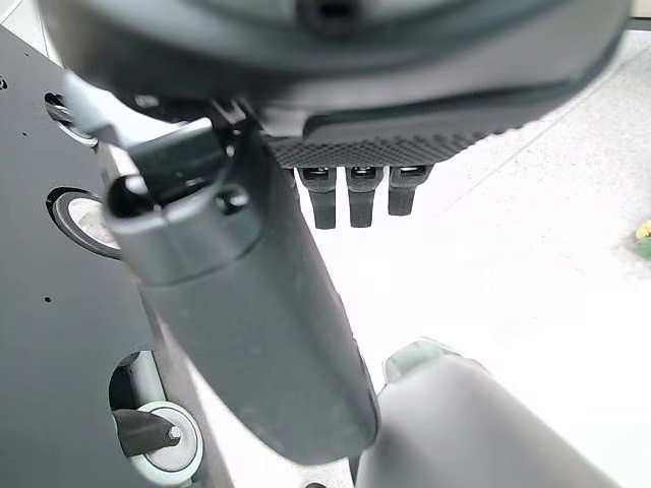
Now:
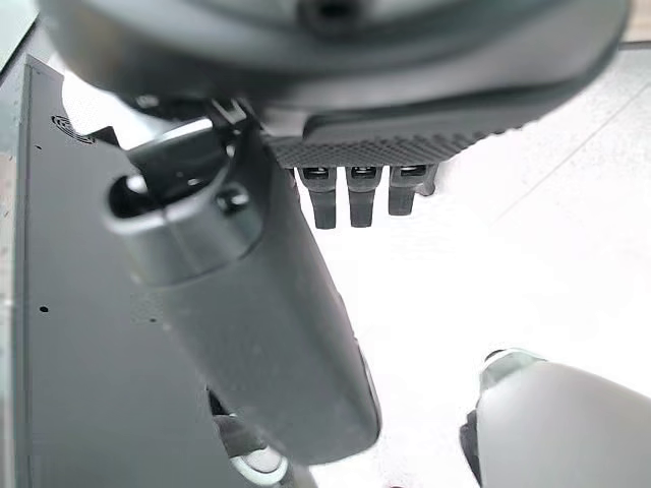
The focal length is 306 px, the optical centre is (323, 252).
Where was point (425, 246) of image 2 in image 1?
[367, 236]
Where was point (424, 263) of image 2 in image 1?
[364, 254]
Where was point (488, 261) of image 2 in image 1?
[426, 257]
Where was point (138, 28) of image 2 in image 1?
on the gripper
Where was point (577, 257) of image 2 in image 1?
[510, 258]
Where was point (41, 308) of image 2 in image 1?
out of view
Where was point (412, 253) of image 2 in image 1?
[353, 243]
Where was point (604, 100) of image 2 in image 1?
hidden
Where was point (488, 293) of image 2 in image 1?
[423, 289]
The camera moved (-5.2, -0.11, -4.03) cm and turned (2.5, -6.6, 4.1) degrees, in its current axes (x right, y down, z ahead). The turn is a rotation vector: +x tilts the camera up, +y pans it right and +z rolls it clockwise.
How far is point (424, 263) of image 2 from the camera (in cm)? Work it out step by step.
Match in image 1: (364, 254)
Lens distortion: small
Corrected for the turn = (364, 254) rotated by (-2.5, 6.6, -4.1) degrees = (401, 263)
Parallax in x = 401 - 424 = -23 px
Pixels from centre = 401 - 323 = 78 px
Depth = (focal length × move right - pixels from centre × move ahead) / parallax = (306 × (-5.2) - 78 × (-4.03)) / (-23) = (-1591.2 - (-314.34)) / (-23) = -1276.86 / (-23) = 55.5 cm
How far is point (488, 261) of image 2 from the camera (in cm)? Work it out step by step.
Match in image 1: (426, 257)
Lens distortion: small
Corrected for the turn = (426, 257) rotated by (-2.5, 6.6, -4.1) degrees = (468, 262)
Parallax in x = 468 - 488 = -20 px
Pixels from centre = 468 - 323 = 145 px
Depth = (focal length × move right - pixels from centre × move ahead) / parallax = (306 × (-5.2) - 145 × (-4.03)) / (-20) = (-1591.2 - (-584.35)) / (-20) = -1006.85 / (-20) = 50.3 cm
